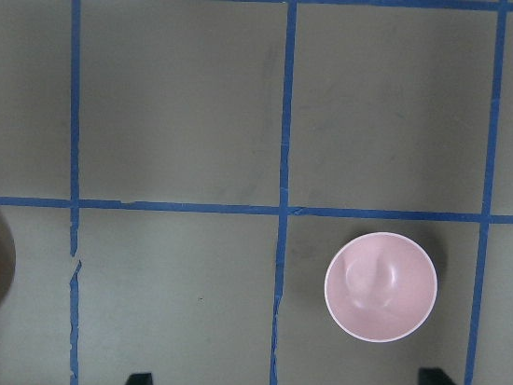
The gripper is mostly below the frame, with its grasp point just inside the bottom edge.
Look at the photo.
Question: What's the distance between the gripper's fingertips and the bowl seen at (x=381, y=286)?
A) 379 mm
B) 189 mm
Answer: A

